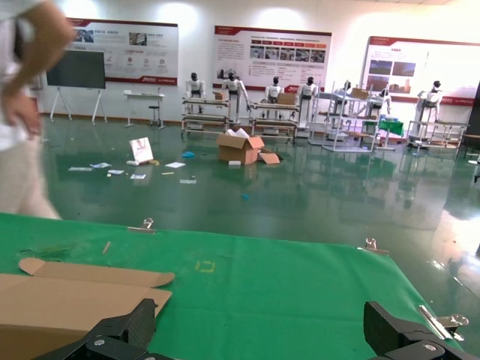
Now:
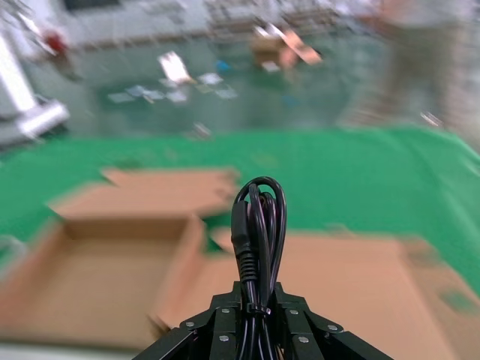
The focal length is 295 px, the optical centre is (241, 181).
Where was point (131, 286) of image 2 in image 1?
out of view
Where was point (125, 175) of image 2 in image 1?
[46, 268]
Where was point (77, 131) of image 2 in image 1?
hidden
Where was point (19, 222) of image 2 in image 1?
out of view
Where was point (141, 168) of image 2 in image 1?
[68, 261]
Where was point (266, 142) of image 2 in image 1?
[212, 246]
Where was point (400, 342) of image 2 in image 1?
out of view
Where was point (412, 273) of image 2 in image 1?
out of view
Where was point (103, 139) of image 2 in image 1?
[37, 220]
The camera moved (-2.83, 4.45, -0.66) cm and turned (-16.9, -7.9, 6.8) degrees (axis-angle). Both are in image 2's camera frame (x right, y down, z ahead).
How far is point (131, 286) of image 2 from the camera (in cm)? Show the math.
In image 1: out of view, so can't triangulate
Depth by eye ~ 41.1 cm
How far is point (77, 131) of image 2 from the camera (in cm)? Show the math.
In image 1: hidden, so can't triangulate
Depth by eye ~ 307.5 cm
